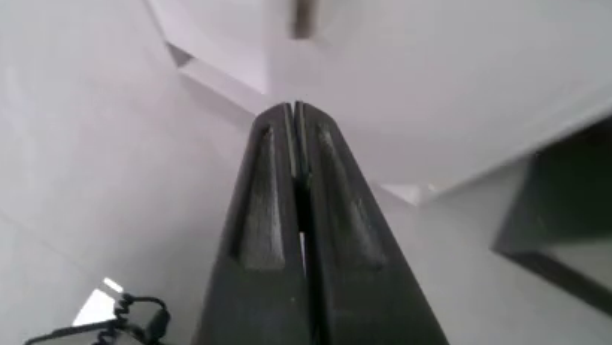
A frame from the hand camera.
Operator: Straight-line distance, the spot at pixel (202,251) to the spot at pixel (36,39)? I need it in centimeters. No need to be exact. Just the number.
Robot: 59
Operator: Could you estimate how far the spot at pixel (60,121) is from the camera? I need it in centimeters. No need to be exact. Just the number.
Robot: 95
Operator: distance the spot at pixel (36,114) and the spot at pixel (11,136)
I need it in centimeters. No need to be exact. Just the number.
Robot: 7
